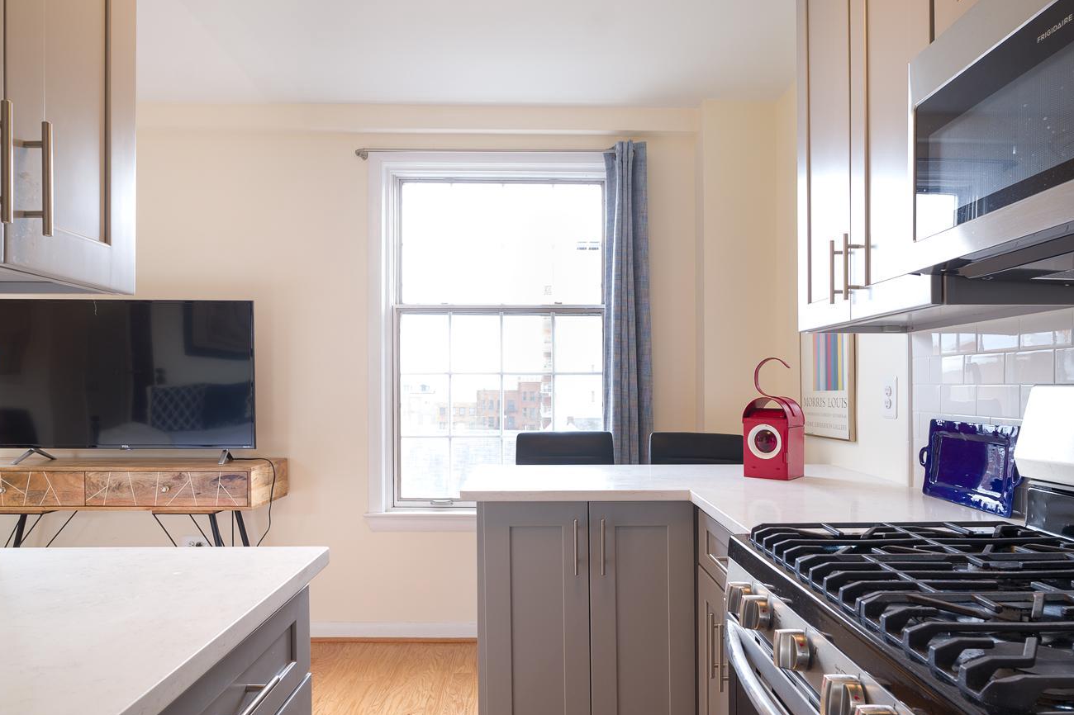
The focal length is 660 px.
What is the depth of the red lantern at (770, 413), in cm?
211.0
